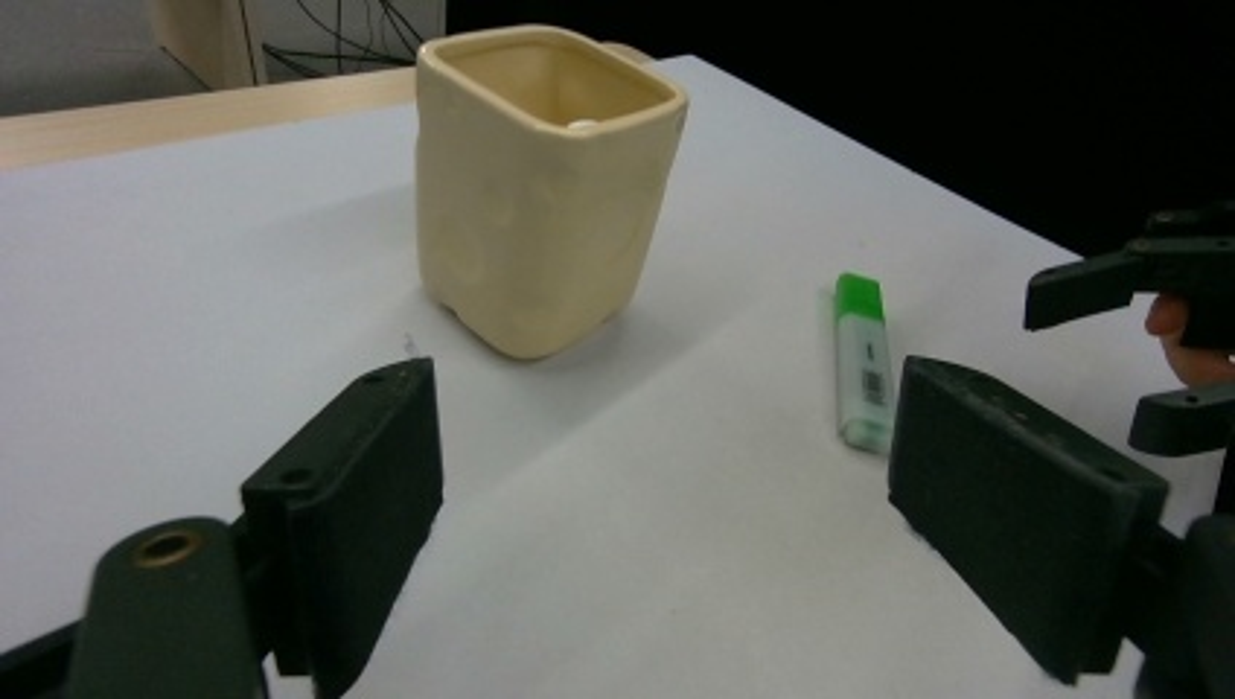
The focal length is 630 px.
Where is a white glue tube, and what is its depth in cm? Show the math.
Location: (863, 362)
Endpoints: (838, 364), (891, 363)
Span in pixels = √((891 − 838)² + (364 − 363)²) = 53 px
Actual span ≈ 2.6 cm
Distance from the camera = focal length × actual span ÷ span in pixels = 630 × 2.6 ÷ 53 = 30.9 cm
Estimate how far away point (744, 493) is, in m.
0.26
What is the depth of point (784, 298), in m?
0.36
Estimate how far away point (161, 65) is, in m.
1.76
